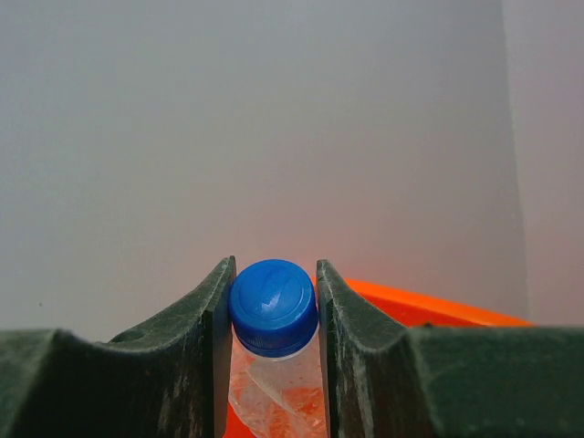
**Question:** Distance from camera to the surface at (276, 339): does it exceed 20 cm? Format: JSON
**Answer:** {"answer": false}

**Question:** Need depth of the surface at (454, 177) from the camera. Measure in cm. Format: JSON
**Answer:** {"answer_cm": 47.5}

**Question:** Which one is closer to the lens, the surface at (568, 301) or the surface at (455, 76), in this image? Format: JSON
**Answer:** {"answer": "surface at (455, 76)"}

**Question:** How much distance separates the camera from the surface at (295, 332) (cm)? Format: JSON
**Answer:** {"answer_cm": 11.7}

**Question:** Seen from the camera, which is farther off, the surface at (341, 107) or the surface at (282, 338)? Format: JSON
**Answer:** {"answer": "surface at (341, 107)"}

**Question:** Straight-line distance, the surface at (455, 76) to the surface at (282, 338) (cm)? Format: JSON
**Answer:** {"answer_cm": 42.6}

